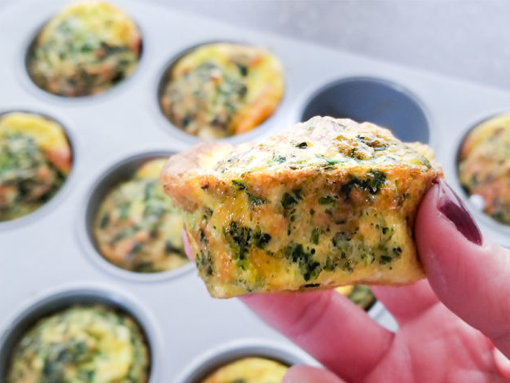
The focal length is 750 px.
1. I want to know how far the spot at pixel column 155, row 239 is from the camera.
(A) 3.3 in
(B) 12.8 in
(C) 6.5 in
B
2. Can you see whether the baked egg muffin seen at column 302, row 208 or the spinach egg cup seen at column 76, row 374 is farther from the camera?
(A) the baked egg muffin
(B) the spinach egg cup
B
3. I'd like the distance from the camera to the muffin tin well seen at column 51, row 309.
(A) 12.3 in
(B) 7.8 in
A
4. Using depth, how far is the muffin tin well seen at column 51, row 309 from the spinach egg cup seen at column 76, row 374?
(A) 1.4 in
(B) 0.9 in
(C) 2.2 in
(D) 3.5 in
A
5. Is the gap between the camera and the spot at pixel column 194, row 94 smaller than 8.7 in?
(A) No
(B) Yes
A
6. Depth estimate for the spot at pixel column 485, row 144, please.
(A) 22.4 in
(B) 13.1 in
B
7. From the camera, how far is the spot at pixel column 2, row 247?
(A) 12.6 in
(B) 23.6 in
A
